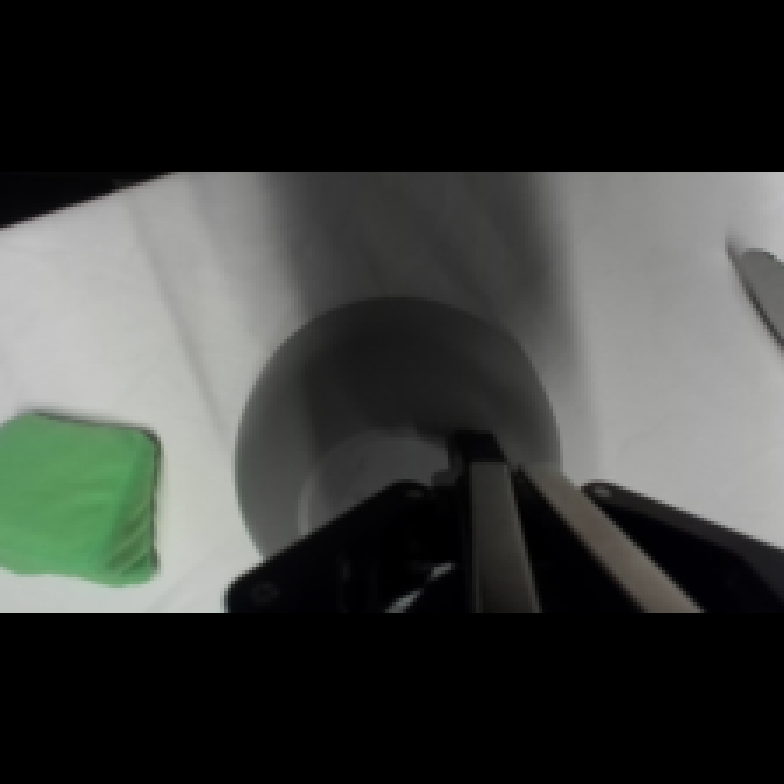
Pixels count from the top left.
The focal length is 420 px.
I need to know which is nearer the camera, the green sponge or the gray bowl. Going with the gray bowl.
